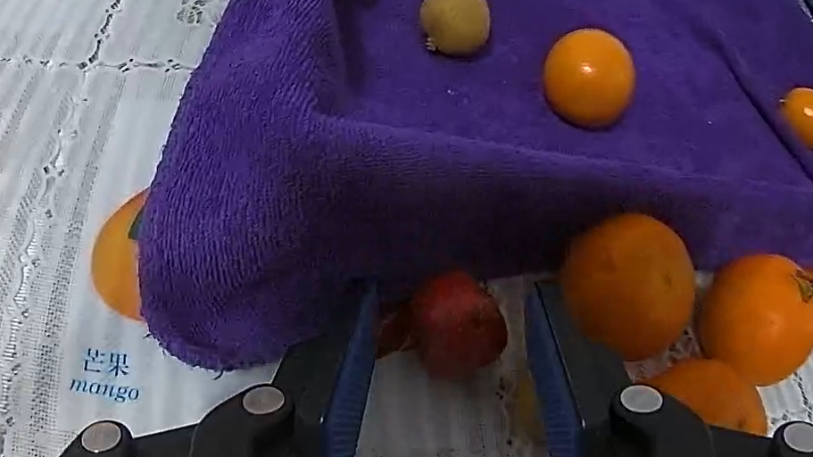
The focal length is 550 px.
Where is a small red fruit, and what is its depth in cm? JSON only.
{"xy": [459, 328], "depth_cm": 11.9}
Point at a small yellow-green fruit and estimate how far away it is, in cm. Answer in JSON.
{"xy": [453, 10], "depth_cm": 18.3}
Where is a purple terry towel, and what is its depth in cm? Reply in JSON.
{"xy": [329, 151], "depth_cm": 11.0}
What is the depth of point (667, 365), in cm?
15.2
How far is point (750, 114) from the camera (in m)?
0.256
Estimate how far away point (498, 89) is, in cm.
19.1
